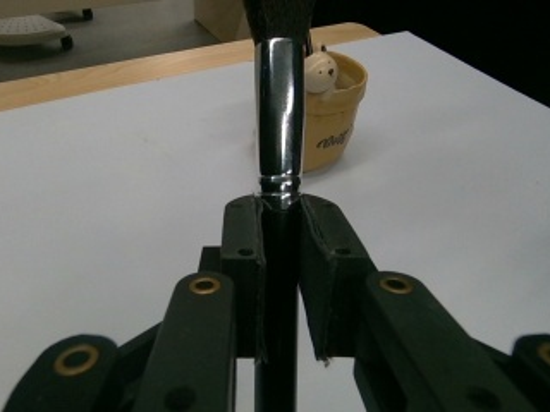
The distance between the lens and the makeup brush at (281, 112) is 0.09 metres.
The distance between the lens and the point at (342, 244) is 0.08 metres.
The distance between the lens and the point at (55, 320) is 0.21 metres.
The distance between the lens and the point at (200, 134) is 0.35 metres.
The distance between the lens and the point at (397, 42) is 0.56 metres.
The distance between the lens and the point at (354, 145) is 0.37 metres.
